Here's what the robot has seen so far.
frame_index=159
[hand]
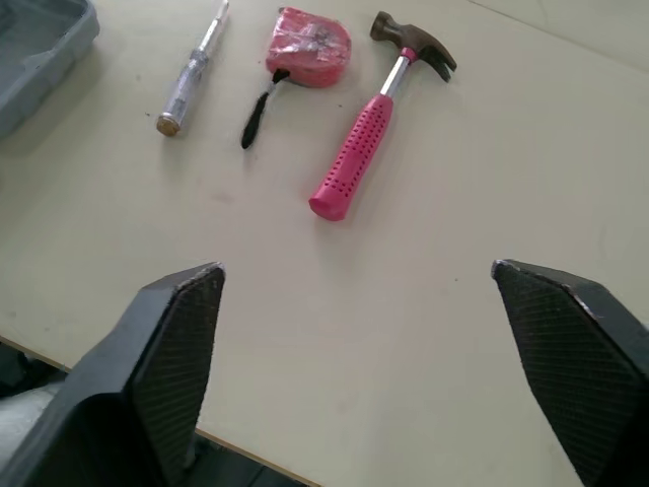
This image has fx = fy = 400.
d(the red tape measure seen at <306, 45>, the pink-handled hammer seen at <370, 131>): 7.9 centimetres
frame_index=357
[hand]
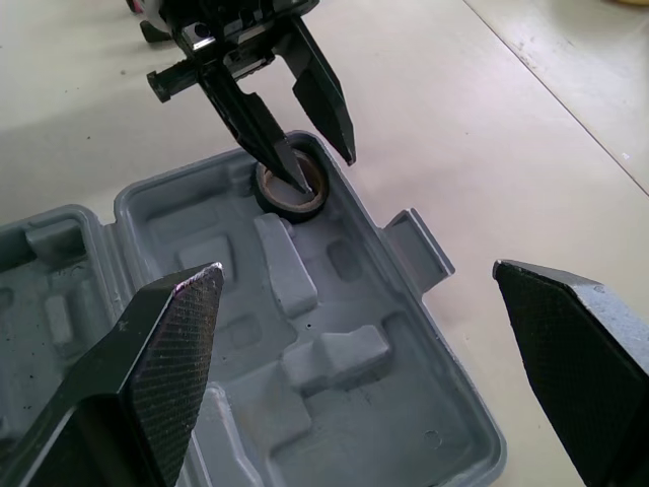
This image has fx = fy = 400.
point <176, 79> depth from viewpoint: 18.7 centimetres
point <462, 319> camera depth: 20.7 centimetres
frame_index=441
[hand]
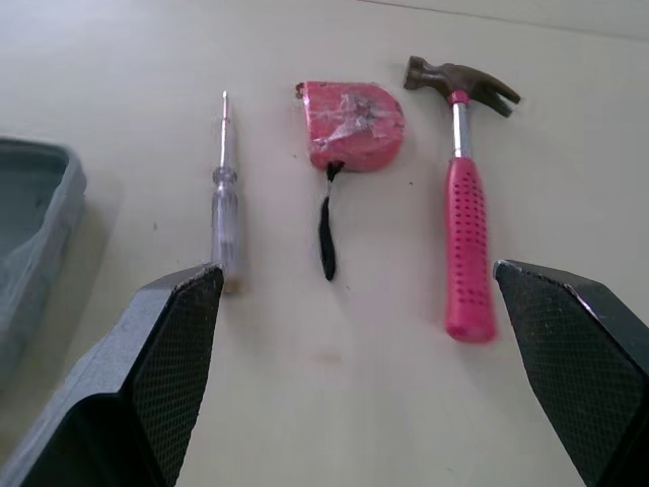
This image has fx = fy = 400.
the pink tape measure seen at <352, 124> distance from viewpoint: 22.0 centimetres
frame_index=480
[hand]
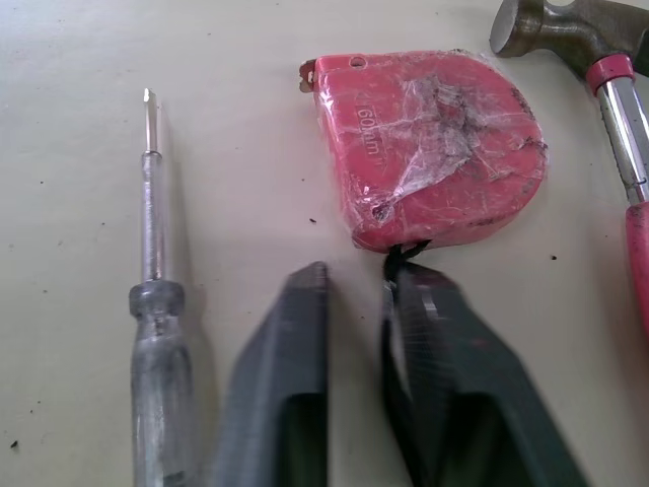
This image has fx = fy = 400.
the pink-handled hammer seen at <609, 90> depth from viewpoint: 12.3 centimetres
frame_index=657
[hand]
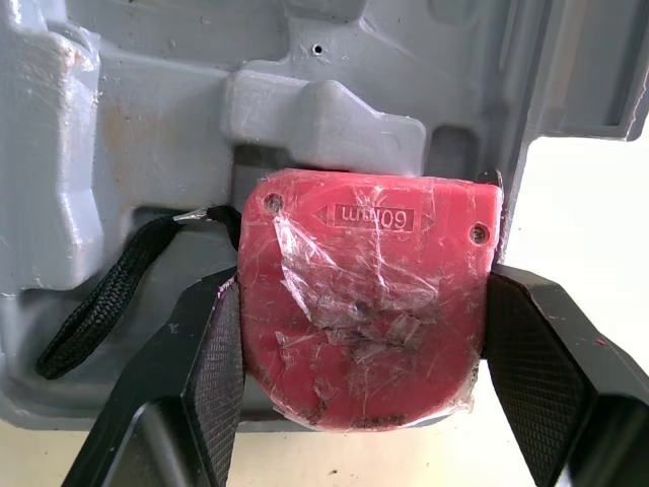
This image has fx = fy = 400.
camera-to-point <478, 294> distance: 8.7 centimetres
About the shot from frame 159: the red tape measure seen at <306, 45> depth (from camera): 27.5 centimetres
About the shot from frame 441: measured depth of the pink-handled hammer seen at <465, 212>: 20.3 centimetres
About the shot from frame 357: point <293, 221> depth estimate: 21.8 centimetres
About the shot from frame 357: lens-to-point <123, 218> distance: 20.0 centimetres
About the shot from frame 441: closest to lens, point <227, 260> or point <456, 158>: point <227, 260>
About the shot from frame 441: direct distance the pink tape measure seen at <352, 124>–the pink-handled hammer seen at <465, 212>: 7.8 centimetres
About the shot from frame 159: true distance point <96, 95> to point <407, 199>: 21.0 centimetres
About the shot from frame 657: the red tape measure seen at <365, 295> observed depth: 8.5 centimetres
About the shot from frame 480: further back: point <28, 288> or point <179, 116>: point <179, 116>
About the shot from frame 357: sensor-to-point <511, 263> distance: 9.7 centimetres
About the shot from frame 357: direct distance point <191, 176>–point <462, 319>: 16.4 centimetres
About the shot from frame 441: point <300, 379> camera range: 17.5 centimetres
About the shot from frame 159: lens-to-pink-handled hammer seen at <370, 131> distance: 25.9 centimetres
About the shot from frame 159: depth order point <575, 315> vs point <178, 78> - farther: point <178, 78>
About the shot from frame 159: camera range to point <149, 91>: 26.1 centimetres
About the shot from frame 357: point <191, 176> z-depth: 21.8 centimetres
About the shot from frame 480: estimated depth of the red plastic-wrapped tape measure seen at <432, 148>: 9.9 centimetres
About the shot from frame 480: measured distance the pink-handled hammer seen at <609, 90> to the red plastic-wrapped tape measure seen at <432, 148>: 7.1 centimetres
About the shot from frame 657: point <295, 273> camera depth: 8.7 centimetres
